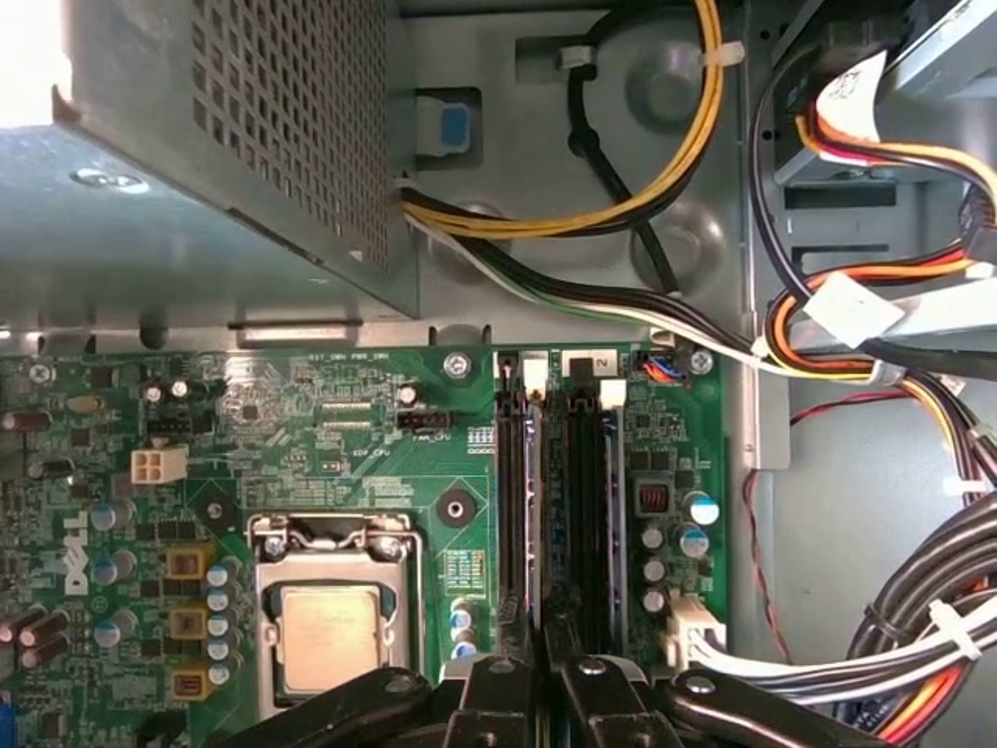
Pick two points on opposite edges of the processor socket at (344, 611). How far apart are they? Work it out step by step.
Actual span: about 4.8 cm
Edge pixels: (257, 617), (419, 607)
Apparent span = sqrt((419 - 257)^2 + (617 - 607)^2) = 162 px
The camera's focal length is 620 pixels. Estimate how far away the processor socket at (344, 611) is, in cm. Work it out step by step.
Depth = focal length * actual span / apparent span = 620 * 4.8 / 162 = 18.4 cm
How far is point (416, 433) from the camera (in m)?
0.19
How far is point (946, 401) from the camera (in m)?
0.15
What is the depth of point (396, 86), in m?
0.17
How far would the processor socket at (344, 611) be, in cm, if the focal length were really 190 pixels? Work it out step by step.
Depth = focal length * actual span / apparent span = 190 * 4.8 / 162 = 5.6 cm
